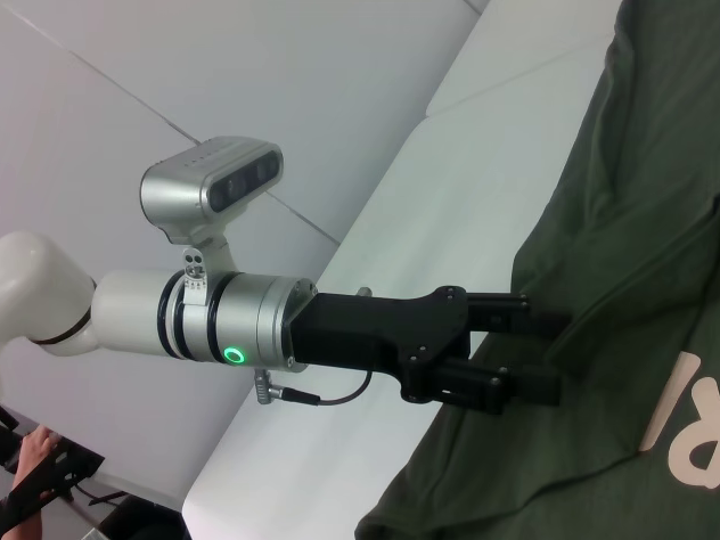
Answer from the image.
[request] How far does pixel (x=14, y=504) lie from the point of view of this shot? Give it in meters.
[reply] 1.562 m
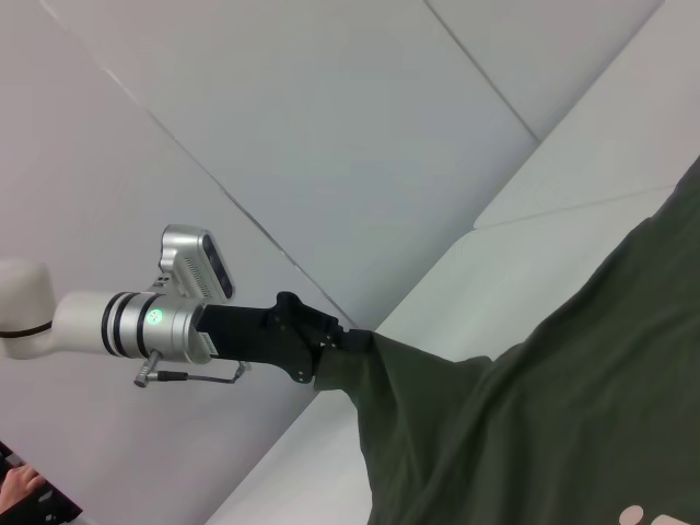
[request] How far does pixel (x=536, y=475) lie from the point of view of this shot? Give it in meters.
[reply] 0.396 m
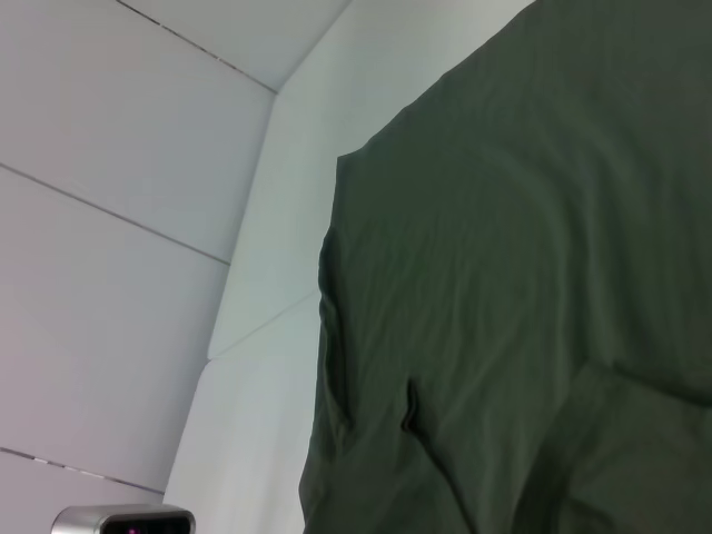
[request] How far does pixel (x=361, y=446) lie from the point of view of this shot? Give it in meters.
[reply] 0.562 m
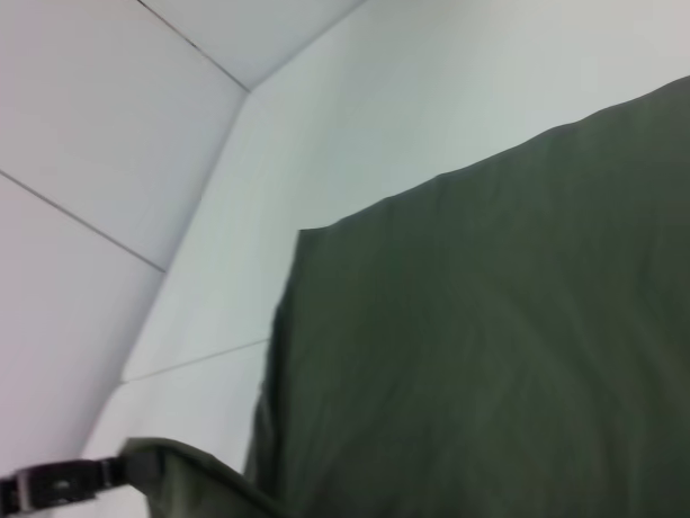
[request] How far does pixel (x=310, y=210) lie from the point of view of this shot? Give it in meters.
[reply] 0.825 m
